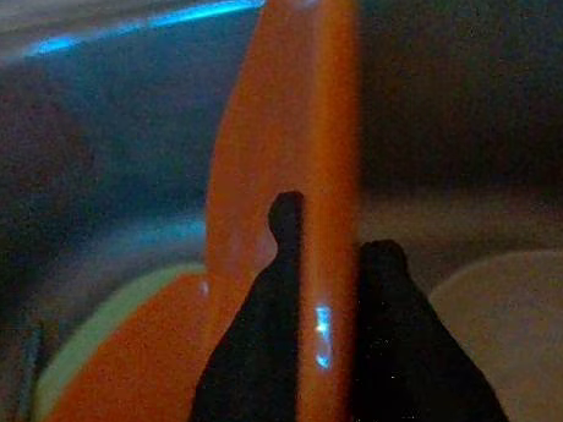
Guess how far the point at [200, 29] is from the lens.
28.8 centimeters

How far off is the point at [515, 244] from whoever took this picture?
30.2 centimeters

please estimate depth for the point at [151, 94]
31.0 centimeters

What's the depth of the point at [103, 119] in this frame?
31.9 centimeters

Any idea how far the point at [209, 367] is from the point at [103, 119]?
28.6 centimeters

What's nearer the camera in this picture, the point at [316, 228] or the point at [97, 70]?
The point at [316, 228]

Please verify whether the lens is less than 10 centimeters from the point at [209, 367]. (yes/no)
Yes

